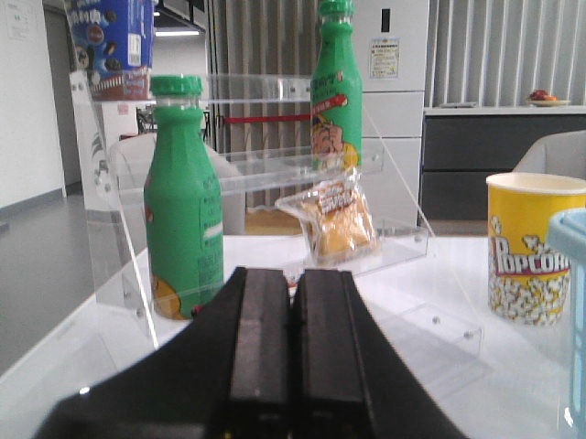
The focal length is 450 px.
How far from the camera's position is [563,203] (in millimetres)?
525

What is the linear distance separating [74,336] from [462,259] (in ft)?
2.074

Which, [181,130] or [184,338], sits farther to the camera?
[181,130]

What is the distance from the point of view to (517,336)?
21.79 inches

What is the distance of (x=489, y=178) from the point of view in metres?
0.601

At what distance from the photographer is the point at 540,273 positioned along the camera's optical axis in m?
0.553

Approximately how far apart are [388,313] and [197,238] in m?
0.341

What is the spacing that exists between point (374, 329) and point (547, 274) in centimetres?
55.2

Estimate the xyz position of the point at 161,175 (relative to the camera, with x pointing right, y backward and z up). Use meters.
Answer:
(-0.110, -0.374, 0.020)

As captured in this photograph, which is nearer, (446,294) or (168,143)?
(168,143)

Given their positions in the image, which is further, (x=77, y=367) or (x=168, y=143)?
(x=77, y=367)

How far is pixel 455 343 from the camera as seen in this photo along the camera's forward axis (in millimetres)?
536

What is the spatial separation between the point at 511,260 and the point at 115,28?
0.529m

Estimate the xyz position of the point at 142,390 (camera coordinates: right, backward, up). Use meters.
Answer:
(-0.022, -0.067, -0.028)

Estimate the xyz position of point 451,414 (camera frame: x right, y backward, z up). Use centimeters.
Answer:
(14.7, -42.1, -20.0)

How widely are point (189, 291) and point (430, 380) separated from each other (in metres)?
0.271

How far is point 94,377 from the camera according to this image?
48.3 centimetres

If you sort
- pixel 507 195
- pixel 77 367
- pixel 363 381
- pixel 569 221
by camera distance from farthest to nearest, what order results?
pixel 507 195 > pixel 77 367 > pixel 569 221 > pixel 363 381

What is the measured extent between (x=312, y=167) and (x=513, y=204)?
0.250m

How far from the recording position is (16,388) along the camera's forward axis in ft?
1.524

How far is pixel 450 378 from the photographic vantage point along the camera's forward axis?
0.473m

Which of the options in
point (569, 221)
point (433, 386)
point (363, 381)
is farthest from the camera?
point (433, 386)

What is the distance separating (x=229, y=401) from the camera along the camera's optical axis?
7.0cm
